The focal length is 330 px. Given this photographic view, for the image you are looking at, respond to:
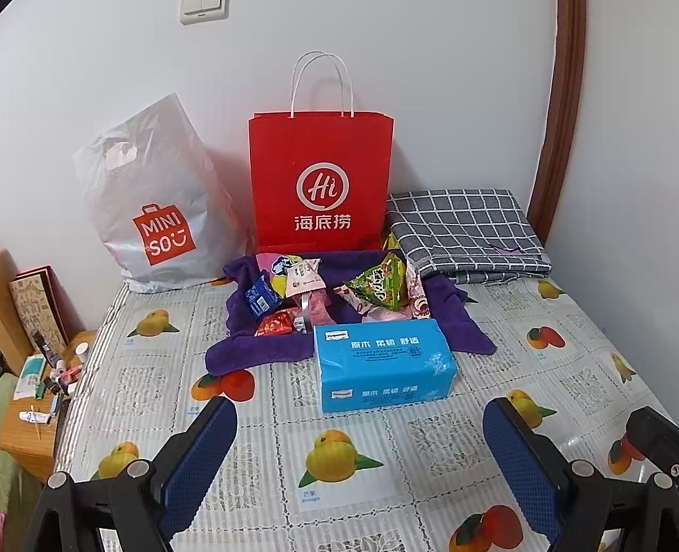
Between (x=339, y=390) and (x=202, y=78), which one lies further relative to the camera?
(x=202, y=78)

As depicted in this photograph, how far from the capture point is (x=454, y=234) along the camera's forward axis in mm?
609

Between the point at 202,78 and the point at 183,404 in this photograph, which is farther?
the point at 202,78

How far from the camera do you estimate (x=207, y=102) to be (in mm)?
510

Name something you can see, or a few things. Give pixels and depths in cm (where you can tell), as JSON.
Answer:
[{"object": "grey plastic shopping bag", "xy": [154, 207], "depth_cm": 43.3}, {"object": "folded checked cloth", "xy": [464, 231], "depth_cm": 62.7}, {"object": "red paper bag", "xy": [321, 181], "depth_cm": 51.0}, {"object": "purple cloth", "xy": [260, 353], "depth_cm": 39.3}, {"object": "blue tissue pack", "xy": [384, 364], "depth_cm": 33.3}, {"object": "cluttered stand", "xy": [37, 409]}]

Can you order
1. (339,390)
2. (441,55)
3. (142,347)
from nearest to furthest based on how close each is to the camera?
(339,390)
(142,347)
(441,55)

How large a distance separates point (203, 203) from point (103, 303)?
470 millimetres

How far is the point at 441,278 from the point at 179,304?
0.436 m

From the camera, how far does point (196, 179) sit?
43.7cm

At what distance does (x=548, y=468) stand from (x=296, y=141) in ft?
1.621

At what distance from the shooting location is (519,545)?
19.7cm

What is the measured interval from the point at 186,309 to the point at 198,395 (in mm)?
179

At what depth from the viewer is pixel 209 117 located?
0.526 m

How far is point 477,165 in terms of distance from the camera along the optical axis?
26.83 inches

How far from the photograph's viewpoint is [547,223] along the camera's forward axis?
737 millimetres

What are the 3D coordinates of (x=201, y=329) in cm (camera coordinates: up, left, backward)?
(-7.5, 20.5, -44.9)

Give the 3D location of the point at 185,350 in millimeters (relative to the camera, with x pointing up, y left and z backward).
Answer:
(-98, 218, -413)

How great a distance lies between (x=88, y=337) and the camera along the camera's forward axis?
2.152ft
